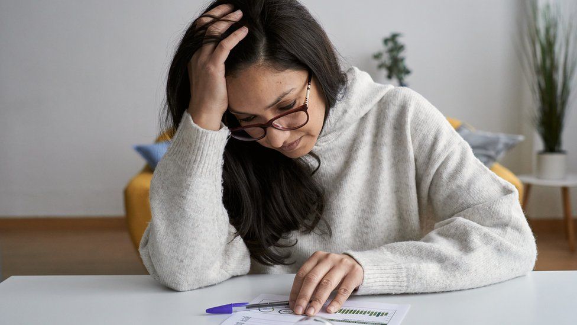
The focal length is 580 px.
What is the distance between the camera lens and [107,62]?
4355mm

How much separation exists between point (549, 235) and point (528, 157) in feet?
1.91

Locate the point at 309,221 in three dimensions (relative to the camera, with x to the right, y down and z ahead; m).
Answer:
(0.05, 0.13, 1.31)

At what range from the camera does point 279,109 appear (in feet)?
3.59

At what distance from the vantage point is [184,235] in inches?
43.3

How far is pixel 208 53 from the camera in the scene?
107 cm

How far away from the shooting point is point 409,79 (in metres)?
4.19

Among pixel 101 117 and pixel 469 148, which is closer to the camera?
pixel 469 148

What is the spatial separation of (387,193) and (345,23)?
10.2ft

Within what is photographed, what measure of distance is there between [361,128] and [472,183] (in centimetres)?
29

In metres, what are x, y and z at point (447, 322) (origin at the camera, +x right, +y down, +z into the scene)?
(0.23, 0.23, 0.82)

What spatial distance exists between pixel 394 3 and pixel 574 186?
1775 mm

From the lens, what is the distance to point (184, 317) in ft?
2.93

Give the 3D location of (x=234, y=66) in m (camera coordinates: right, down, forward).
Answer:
(-0.10, -0.18, 1.08)

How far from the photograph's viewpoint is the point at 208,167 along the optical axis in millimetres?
1090

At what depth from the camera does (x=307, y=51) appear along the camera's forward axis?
112cm

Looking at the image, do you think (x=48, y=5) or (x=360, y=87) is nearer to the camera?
(x=360, y=87)

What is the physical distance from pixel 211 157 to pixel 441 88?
11.1 feet

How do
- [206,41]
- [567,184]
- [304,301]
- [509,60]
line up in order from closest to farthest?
[304,301] → [206,41] → [567,184] → [509,60]

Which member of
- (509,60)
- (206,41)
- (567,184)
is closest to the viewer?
(206,41)

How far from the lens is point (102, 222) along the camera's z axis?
14.7ft

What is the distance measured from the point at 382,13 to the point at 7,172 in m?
3.08

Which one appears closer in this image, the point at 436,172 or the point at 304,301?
the point at 304,301
